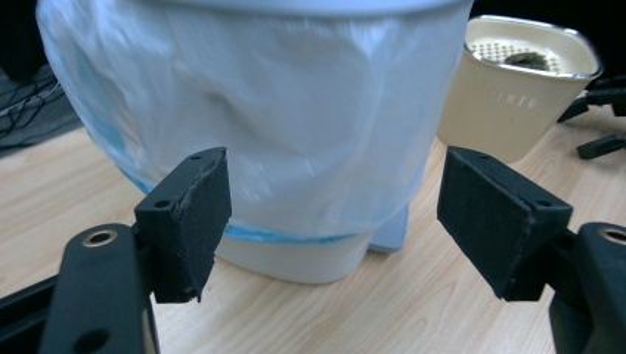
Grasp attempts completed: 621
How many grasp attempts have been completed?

621 grasp attempts

depth from camera for the spot at pixel (402, 285)
I need it in mm.

That's 301 millimeters.

Of the white bag seen at (296, 133) and the spot at pixel (337, 232), which is a longer way from the camera?

The spot at pixel (337, 232) is further away.

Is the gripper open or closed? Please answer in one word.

Open

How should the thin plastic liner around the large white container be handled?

Gently, to avoid tearing it.

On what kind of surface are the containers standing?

They are standing on a light surface with a wood-grain appearance.

Where along the depth axis is the spot at pixel (8, 242), counting from the camera (mm)?

It's roughly 317 millimeters from the lens.

